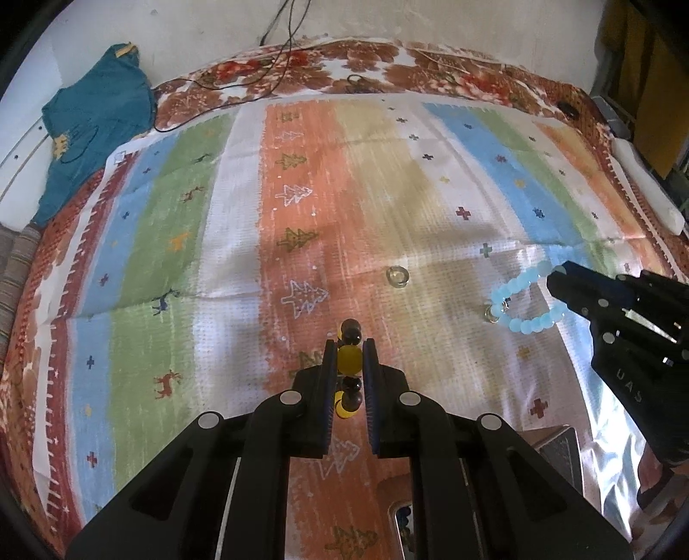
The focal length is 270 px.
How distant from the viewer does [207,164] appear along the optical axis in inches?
12.37

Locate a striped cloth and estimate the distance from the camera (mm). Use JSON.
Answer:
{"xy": [241, 207], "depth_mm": 273}

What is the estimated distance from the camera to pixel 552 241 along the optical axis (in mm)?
264

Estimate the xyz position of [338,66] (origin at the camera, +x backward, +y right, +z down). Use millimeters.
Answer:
(-488, -27, -536)

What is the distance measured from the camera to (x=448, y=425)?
0.203ft

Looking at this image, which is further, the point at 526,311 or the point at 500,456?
the point at 526,311

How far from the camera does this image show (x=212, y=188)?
0.29 metres

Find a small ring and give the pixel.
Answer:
(397, 276)

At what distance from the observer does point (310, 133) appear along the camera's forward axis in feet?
1.14

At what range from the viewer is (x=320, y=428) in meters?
0.07

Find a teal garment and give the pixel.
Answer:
(95, 129)

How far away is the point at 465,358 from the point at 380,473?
11.6cm

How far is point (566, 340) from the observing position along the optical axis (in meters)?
0.20

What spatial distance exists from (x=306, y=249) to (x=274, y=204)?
0.07 metres

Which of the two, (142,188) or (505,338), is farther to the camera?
(142,188)

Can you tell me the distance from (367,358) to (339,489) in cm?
12.8

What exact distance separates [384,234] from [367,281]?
56 mm

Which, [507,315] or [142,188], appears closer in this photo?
[507,315]

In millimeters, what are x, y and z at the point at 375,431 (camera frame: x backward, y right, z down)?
(-66, 7, 41)

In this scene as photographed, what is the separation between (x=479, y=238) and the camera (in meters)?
0.26
